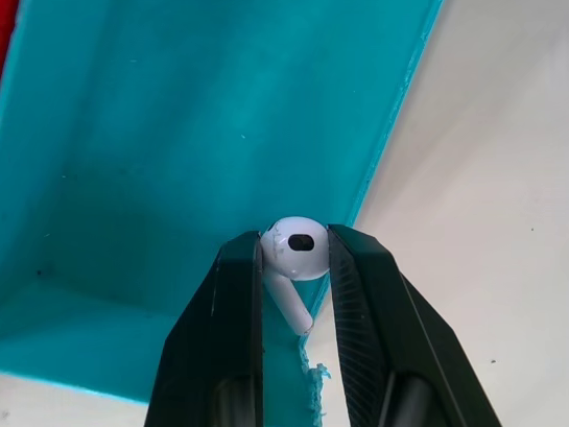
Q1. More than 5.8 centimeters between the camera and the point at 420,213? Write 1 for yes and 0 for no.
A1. 1

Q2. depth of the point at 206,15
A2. 11 centimeters

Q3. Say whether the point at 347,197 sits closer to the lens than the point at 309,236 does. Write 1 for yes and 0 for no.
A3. 0

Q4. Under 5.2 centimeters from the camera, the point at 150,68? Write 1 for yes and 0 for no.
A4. 0

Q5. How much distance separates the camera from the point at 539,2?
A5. 12 centimeters

